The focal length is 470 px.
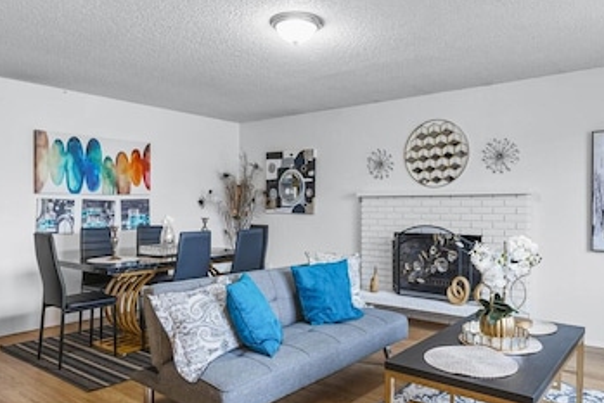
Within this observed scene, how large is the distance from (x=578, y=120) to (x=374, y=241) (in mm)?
2374

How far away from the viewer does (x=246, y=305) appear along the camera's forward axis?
2647 millimetres

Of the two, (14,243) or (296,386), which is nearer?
(296,386)

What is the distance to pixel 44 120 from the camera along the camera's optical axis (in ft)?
15.8

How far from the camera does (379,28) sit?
3.12 metres

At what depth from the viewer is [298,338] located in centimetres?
291

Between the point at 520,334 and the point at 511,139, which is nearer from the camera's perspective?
the point at 520,334

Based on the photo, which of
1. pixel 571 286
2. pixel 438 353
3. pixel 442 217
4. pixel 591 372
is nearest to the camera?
pixel 438 353

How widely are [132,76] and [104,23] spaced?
1.34 m

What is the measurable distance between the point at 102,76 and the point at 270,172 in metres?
2.59

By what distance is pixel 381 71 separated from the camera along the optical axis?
4.15 m

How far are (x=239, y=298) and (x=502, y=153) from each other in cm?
309

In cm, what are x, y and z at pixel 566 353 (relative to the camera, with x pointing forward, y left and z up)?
(231, -132, -76)

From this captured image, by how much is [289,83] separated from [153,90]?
1.45 metres

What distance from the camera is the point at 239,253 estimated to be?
4.54 metres

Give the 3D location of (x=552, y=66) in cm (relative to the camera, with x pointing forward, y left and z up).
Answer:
(390, -213, 114)

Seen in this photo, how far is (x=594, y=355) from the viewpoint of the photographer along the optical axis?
148 inches

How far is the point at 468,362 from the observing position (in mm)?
2117

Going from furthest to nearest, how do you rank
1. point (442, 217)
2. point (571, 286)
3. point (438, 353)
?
point (442, 217) → point (571, 286) → point (438, 353)

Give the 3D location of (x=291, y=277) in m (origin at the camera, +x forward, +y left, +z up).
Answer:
(3.38, 0.07, -0.54)

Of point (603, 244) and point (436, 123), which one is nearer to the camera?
point (603, 244)

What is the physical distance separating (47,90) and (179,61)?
179 centimetres

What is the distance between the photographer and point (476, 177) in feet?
15.3
